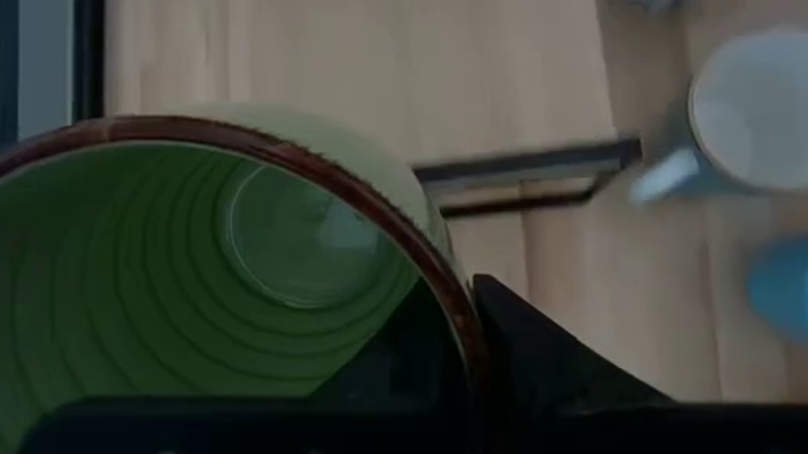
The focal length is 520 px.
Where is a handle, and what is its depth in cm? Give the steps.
Pixel: (677, 169)
Endpoints: (632, 200), (695, 155)
Span in the image = √((695 − 632)² + (200 − 155)²) = 77 px
True span ≈ 4.4 cm
Depth = focal length × true span ÷ span in the image = 520 × 4.4 ÷ 77 = 29.7 cm
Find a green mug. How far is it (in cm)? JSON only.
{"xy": [165, 256], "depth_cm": 13.6}
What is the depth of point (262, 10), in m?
0.309
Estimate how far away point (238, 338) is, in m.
0.144
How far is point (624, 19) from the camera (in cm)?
41.4
